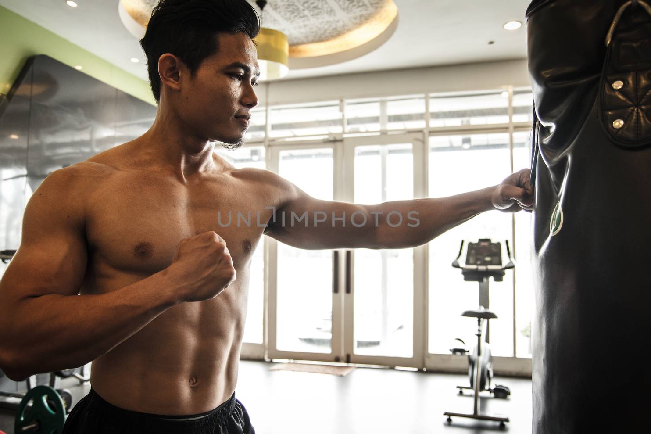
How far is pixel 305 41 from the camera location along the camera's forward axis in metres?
5.72

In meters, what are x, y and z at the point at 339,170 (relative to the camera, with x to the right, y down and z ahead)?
(0.16, -0.56, 5.96)

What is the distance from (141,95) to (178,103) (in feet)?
17.7

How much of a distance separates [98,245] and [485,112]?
5.21 meters

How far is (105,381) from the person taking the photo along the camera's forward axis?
3.82ft

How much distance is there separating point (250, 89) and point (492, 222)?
4718 millimetres

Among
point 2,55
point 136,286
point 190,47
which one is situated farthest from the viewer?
point 2,55

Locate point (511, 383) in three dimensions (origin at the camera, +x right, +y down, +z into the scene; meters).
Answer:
(1.83, 1.65, 4.93)

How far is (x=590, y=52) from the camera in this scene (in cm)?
71

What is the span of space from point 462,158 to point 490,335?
6.42 ft

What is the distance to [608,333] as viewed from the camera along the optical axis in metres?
0.64

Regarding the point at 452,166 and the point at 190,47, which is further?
the point at 452,166

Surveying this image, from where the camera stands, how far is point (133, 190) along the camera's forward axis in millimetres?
1177

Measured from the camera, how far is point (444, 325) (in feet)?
18.2

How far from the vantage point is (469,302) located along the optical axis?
5532 millimetres

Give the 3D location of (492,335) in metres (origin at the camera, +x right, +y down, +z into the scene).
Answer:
(1.83, 1.30, 5.47)

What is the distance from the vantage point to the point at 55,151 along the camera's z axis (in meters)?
4.64

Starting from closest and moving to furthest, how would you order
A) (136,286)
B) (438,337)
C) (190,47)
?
(136,286) < (190,47) < (438,337)

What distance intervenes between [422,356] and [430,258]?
108 cm

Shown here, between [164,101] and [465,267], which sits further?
[465,267]

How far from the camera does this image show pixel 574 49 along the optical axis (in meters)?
0.72

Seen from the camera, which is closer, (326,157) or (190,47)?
(190,47)

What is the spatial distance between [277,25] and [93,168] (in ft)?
14.7
